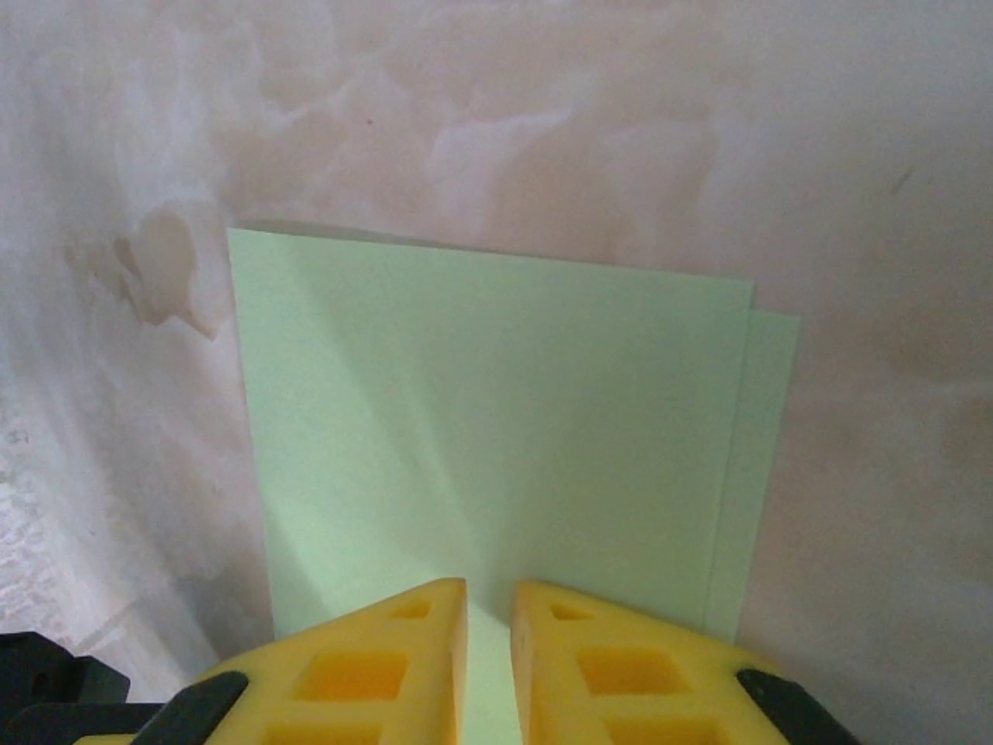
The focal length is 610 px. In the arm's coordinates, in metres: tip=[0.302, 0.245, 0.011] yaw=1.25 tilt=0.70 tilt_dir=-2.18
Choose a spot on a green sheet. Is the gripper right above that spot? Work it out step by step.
Green sheet: at (491, 419)
Where the gripper would land: (507, 604)
Offset right in the picture: about -0.003 m
Offset up in the picture: about 0.029 m
Picture right, in the arm's axes = (cos(yaw), sin(yaw)) = (cos(1.25), sin(1.25)) = (0.315, 0.949)
Picture up, in the arm's axes = (-sin(yaw), cos(yaw)) = (-0.949, 0.315)
Move = offset right * picture right + offset up * picture up = -0.003 * (0.315, 0.949) + 0.029 * (-0.949, 0.315) = (-0.028, 0.006) m
New position = tip + move = (0.302, 0.245) + (-0.028, 0.006) = (0.274, 0.251) m
Length of the move = sqrt((-0.028)^2 + 0.006^2) = 0.029 m
Lined up (within 0.02 m)? 0.029 >= 0.02, so no
